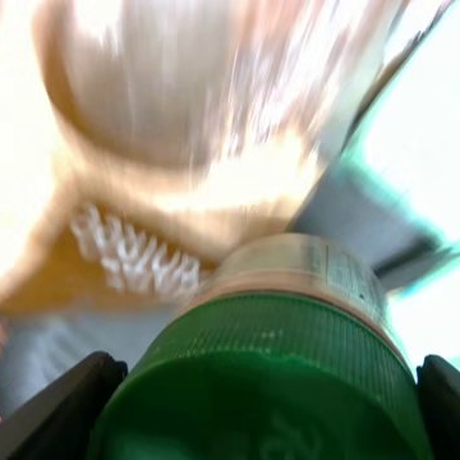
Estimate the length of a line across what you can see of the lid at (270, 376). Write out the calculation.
Physical span ≈ 5.2 cm
Edges: (129, 376), (410, 376)
Span in pixels = 410 − 129 = 281 px
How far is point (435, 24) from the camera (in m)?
0.16
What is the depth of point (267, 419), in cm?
6.7
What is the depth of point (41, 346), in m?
0.22
